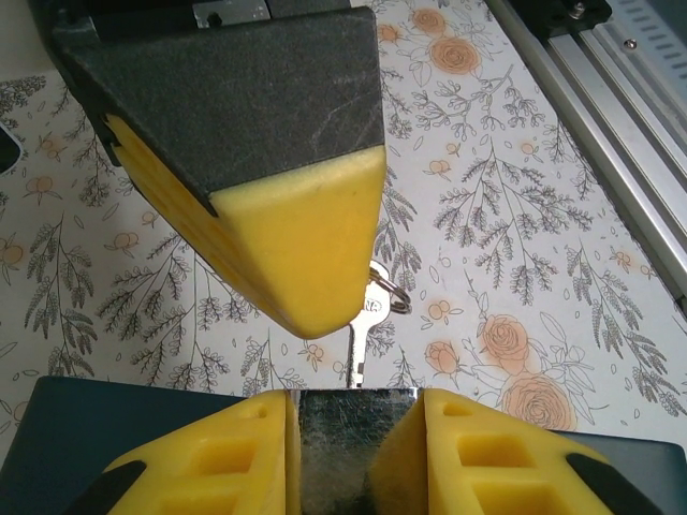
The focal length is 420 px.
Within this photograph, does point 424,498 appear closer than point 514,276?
Yes

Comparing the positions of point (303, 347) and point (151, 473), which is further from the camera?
point (303, 347)

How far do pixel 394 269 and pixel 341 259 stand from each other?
168mm

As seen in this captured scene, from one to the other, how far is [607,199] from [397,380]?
0.624 ft

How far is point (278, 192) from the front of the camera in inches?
2.88

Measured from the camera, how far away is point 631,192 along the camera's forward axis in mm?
283

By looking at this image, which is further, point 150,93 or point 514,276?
point 514,276

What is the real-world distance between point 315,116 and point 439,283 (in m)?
0.185

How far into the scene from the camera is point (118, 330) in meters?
0.225

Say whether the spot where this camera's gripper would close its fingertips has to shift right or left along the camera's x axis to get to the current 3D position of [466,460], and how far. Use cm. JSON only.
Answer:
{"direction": "right", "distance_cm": 1.9}

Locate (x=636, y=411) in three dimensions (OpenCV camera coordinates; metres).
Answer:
(0.158, 0.084, 0.227)

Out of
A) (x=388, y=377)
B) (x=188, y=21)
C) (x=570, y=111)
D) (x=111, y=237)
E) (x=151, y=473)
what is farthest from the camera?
(x=570, y=111)

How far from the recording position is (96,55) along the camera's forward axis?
6.8cm

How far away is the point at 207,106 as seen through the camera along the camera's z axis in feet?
0.237

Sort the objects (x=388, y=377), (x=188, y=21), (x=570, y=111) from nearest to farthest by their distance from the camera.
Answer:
(x=188, y=21) < (x=388, y=377) < (x=570, y=111)

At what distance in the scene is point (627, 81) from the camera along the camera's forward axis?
32.5 centimetres

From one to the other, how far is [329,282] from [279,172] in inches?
0.97

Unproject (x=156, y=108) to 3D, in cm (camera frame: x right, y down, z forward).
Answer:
(-3.2, -2.5, 7.0)

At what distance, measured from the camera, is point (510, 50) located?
32.9 cm

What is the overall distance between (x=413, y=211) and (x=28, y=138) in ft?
0.833

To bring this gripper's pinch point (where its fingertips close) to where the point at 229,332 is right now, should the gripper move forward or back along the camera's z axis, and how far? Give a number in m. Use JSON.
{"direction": "forward", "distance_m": 0.135}

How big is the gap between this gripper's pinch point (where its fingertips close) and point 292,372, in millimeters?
135

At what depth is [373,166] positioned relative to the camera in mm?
80

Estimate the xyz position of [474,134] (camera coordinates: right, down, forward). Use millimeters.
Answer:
(90, -87, 294)

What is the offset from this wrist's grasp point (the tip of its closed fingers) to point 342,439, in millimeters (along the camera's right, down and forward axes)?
(-3, 2, -11)

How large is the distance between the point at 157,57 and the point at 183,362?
183 millimetres

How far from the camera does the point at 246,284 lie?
0.309 ft
